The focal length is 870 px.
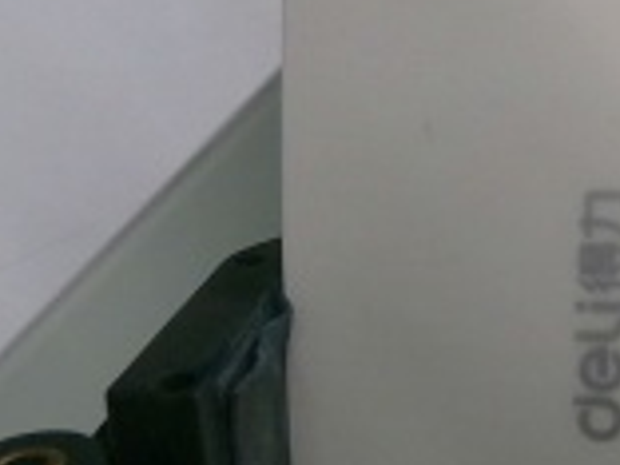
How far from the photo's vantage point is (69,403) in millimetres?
130

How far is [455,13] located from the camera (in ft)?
0.266

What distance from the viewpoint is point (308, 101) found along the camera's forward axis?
85mm

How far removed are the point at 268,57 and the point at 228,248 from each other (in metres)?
0.199

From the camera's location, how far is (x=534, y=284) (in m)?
0.080

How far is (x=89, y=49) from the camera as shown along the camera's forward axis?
26.1 centimetres

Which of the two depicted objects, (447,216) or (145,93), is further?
(145,93)

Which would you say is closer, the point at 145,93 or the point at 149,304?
the point at 149,304

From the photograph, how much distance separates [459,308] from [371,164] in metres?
0.016

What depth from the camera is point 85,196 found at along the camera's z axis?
0.228 meters

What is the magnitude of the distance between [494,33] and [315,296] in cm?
3.0

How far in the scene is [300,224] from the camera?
0.086 m

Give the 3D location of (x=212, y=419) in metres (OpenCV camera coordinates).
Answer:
(-0.007, 0.015, 0.072)

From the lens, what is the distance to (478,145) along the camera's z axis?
81mm

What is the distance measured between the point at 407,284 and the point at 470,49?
0.023m

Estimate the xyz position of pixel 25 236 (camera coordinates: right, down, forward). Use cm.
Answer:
(-6.0, 0.1, 21.1)

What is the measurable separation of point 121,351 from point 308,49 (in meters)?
0.059

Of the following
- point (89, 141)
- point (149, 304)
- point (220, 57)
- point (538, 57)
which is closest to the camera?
point (538, 57)

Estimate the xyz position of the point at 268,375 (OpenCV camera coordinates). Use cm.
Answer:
(-0.3, 1.3, 8.2)

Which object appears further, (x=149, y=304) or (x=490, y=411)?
(x=149, y=304)

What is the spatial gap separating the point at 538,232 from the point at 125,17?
8.71 inches

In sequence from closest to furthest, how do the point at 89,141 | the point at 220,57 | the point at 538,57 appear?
the point at 538,57 → the point at 89,141 → the point at 220,57

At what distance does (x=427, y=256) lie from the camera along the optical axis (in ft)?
0.272
